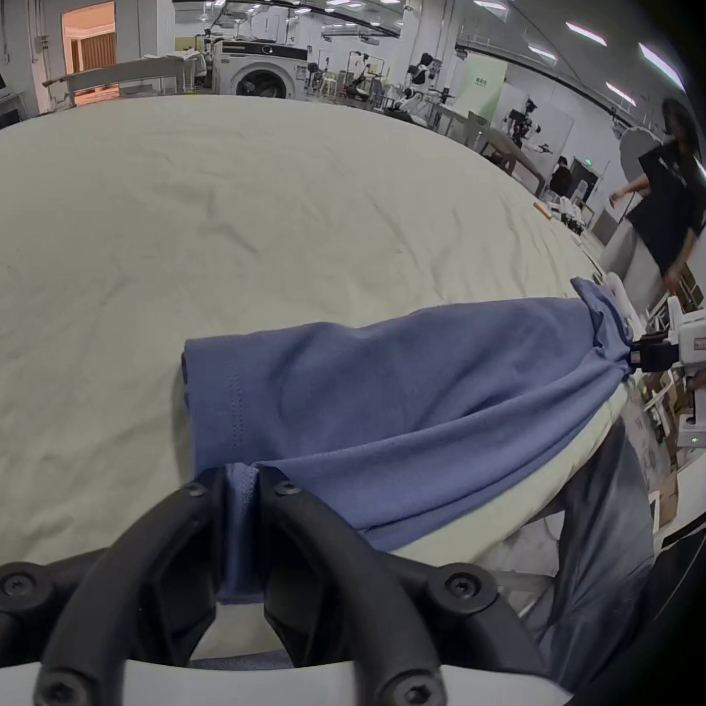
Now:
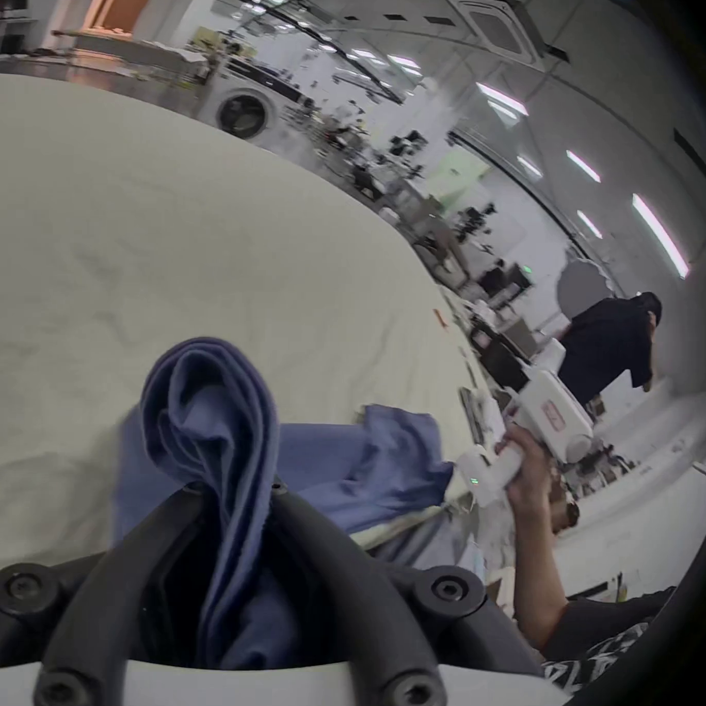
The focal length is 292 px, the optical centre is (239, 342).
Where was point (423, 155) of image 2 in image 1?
[444, 76]
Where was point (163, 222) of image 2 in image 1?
[239, 154]
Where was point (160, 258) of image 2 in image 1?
[253, 176]
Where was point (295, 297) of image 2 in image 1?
[409, 192]
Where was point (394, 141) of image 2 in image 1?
[411, 70]
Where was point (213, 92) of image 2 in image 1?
[222, 82]
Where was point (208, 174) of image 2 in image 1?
[261, 120]
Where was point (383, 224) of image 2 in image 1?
[444, 139]
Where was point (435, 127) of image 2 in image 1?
[441, 45]
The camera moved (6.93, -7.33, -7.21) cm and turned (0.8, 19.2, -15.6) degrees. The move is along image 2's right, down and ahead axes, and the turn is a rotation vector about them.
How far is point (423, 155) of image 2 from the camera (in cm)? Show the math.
In image 1: (444, 76)
Lens distortion: too large to triangulate
Depth ~ 538.2 cm
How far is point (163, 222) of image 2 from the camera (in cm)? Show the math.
In image 1: (239, 154)
Lens distortion: too large to triangulate
Depth ~ 40.6 cm
